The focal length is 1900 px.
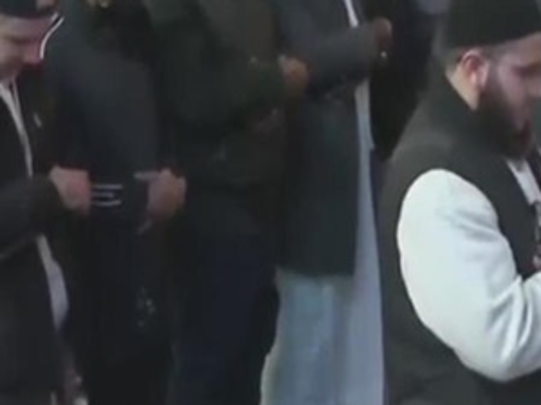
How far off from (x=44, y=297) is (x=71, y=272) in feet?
1.02

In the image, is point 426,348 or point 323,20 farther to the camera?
point 323,20

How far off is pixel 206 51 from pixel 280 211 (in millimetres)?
725

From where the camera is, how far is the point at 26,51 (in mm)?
4102

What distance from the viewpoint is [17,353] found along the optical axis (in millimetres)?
4101

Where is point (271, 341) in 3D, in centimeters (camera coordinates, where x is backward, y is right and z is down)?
(-536, 0, 39)

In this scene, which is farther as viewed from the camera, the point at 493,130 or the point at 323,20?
the point at 323,20

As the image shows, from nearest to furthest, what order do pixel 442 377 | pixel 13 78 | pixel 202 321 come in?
pixel 442 377 → pixel 13 78 → pixel 202 321

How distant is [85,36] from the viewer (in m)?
4.58

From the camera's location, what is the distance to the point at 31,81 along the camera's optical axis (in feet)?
14.5

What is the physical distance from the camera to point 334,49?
5223mm

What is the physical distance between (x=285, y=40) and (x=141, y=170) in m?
0.85

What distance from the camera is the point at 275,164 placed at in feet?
16.7

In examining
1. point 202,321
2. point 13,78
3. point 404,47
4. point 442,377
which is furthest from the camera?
point 404,47

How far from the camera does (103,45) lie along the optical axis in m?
4.58

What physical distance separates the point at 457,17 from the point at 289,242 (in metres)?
1.91

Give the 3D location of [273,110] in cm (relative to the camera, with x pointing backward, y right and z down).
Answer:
(-497, 1, -24)

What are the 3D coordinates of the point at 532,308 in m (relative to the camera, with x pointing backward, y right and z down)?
(-3.42, 0.46, 0.19)

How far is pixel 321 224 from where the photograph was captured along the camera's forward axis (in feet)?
17.7

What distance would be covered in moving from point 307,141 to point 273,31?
0.37 m

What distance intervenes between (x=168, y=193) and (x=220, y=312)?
0.60 metres

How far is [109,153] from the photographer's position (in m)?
4.58

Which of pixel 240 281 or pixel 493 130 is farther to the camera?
pixel 240 281
